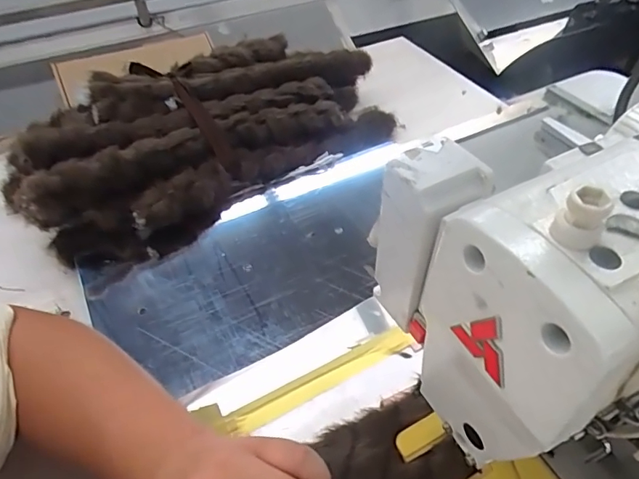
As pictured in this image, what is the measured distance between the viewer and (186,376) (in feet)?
1.482

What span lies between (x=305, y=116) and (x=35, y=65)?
2.320 ft

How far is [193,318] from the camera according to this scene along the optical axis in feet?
1.622

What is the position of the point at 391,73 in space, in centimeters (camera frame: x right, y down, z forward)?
(13.3, -30.5, 88.1)

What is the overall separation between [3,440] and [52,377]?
5.7 cm

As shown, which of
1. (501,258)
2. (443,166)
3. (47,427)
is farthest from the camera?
(47,427)

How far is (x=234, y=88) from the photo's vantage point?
2.135 feet

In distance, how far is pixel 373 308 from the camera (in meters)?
0.507

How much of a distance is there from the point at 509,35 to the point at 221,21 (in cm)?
78.1

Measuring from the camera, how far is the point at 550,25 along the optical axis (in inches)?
52.54

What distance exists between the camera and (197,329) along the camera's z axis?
1.593 ft

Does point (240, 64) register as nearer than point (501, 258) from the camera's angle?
No

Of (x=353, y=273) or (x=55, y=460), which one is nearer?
(x=55, y=460)

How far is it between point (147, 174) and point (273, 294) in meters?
0.211

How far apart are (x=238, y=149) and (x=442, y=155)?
0.400 metres

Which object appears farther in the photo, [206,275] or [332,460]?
[206,275]

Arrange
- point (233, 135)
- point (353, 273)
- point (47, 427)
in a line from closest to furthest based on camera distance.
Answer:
point (47, 427)
point (353, 273)
point (233, 135)

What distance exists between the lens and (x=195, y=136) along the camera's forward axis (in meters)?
0.610

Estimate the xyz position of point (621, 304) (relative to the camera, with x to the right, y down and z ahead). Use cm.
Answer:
(11.9, 2.6, 19.0)

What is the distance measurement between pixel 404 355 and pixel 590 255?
0.916ft

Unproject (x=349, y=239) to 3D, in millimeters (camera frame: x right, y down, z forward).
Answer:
(36, 0, 567)

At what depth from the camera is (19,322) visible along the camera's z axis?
0.402 metres

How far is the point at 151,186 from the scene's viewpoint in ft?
1.844
